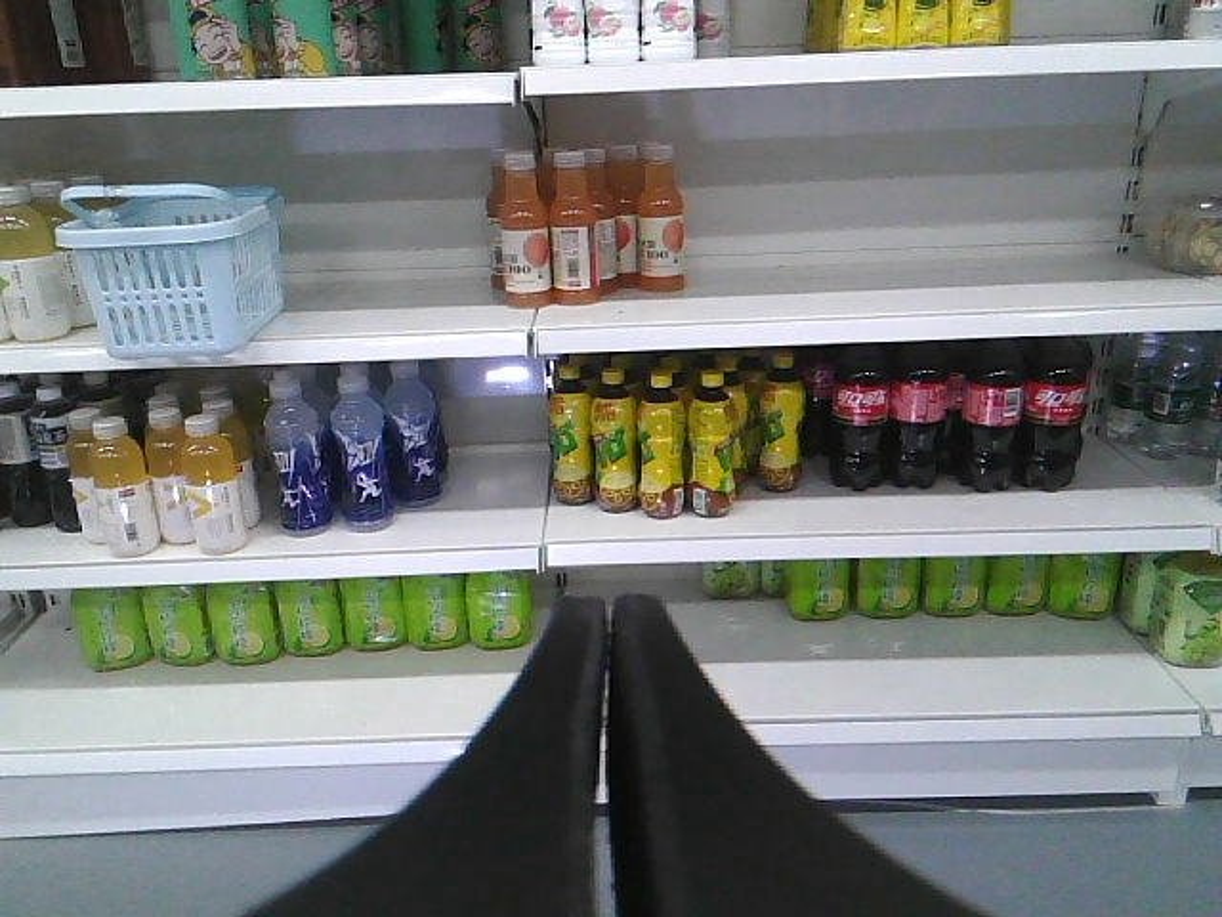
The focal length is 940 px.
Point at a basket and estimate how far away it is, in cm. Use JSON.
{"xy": [180, 262], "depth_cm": 104.2}
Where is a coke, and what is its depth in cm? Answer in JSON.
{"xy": [1058, 362], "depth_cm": 130.4}
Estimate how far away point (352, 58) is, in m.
1.161
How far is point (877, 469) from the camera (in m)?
1.373
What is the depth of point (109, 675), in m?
1.461
